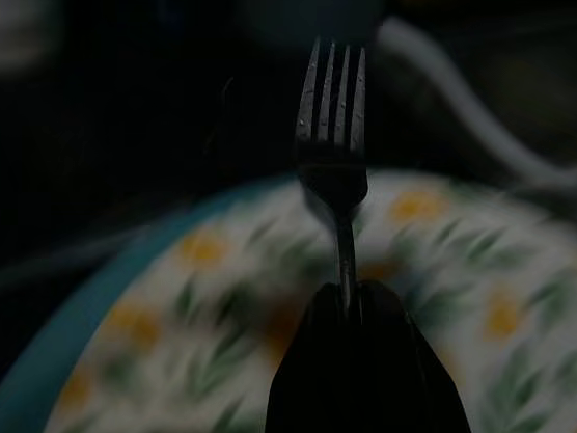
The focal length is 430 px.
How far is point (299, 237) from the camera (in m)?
0.150
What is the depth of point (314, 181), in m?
0.136
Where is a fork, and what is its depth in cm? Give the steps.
Location: (331, 168)
Endpoints: (300, 180), (367, 179)
Apparent size = √((367 − 300)² + (180 − 179)²) = 67 px
Actual size ≈ 2.2 cm
Depth = focal length × actual size ÷ apparent size = 430 × 2.2 ÷ 67 = 14.1 cm
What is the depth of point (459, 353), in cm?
12.8
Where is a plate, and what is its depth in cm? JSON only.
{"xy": [529, 312], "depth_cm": 14.4}
